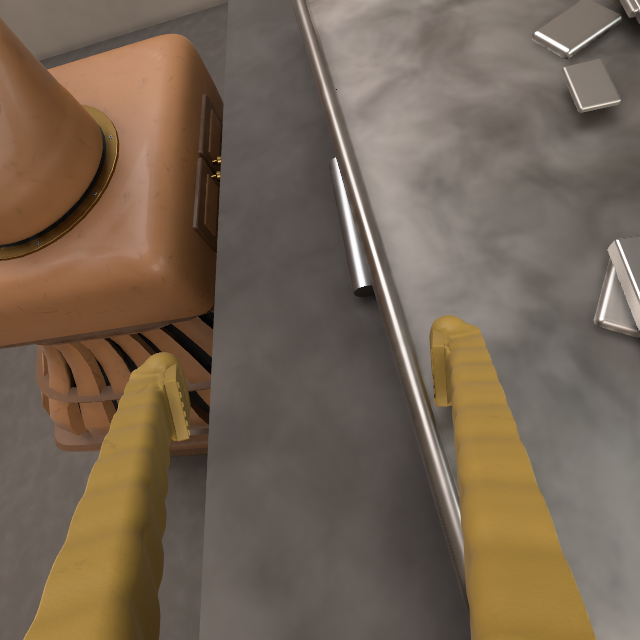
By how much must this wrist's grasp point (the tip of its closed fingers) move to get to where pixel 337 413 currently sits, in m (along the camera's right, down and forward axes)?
(0.019, 0.036, 0.032)

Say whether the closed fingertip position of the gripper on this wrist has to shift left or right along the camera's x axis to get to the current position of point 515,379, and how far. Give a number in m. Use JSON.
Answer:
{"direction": "right", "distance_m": 0.119}

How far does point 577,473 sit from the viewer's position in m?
0.203

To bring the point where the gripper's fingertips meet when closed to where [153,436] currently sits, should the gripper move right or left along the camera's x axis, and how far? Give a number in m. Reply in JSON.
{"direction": "left", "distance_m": 0.054}

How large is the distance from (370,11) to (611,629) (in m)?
0.477

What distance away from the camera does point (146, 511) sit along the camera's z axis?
0.106m

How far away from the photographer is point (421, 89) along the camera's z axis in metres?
0.320

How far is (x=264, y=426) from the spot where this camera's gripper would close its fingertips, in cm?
6.9

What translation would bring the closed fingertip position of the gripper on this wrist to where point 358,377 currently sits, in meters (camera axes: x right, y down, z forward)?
(0.033, 0.012, 0.037)

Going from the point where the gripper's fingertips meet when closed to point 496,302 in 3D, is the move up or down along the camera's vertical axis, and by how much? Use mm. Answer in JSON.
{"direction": "up", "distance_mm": 38}

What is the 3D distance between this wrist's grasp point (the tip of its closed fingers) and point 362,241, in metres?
0.083

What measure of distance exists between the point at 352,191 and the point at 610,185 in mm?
174

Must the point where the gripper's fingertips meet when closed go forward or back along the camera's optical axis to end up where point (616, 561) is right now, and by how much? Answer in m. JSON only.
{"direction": "back", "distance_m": 0.045}

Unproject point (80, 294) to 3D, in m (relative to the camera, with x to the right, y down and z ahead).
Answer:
(-0.244, -0.026, 0.400)

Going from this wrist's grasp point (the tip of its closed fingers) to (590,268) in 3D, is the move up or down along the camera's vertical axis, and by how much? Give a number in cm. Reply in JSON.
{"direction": "up", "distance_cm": 5.9}

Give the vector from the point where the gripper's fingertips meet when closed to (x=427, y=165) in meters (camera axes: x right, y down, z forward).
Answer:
(0.087, -0.142, 0.060)

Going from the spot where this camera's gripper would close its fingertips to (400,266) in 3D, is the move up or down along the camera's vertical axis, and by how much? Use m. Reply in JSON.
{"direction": "up", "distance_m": 0.063}

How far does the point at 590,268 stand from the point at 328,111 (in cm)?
19.3

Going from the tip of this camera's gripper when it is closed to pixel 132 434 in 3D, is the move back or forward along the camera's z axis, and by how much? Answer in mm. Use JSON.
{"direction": "back", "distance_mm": 90}

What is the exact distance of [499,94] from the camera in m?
0.302
